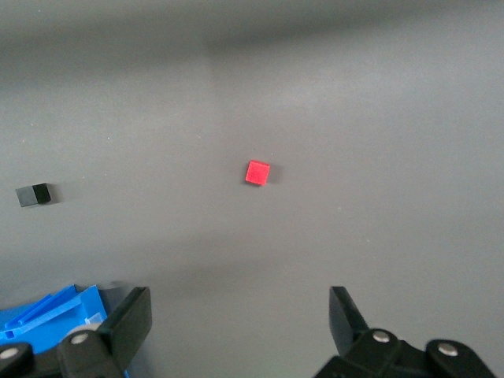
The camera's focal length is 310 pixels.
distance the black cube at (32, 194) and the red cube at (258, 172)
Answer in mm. 438 mm
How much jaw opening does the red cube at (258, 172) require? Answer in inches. 1.6 in
